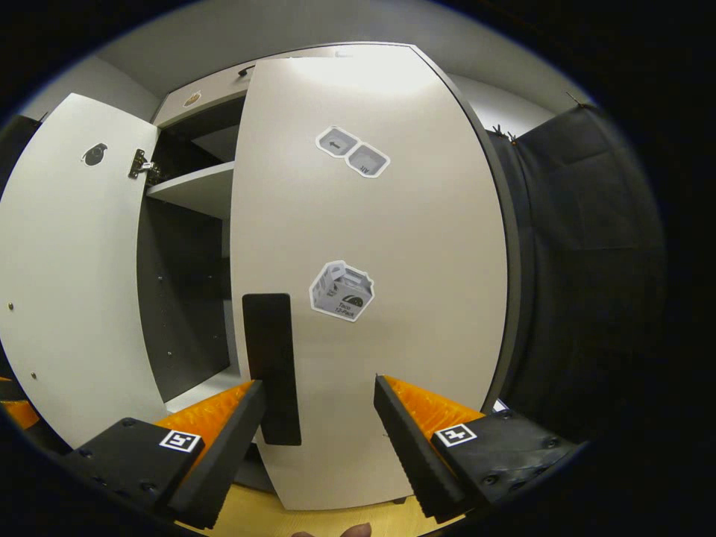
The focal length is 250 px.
I want to know how far the surface at (503, 370) is from the surface at (464, 378). (Unit: inches) A rough figure will do.
2 in
I want to know how far the surface at (371, 148) is from the surface at (156, 413). (Unit: inches) A rough figure will do.
21 in
I want to know how far the surface at (453, 248) is from the surface at (186, 405). (Unit: inches) A rough figure will do.
20 in
How far back from the lens is the surface at (447, 287) (inches)? A rough figure will do.
8 in
Where along the depth axis is the surface at (371, 148), counting from the camera (inches)? A rough figure will do.
8 in
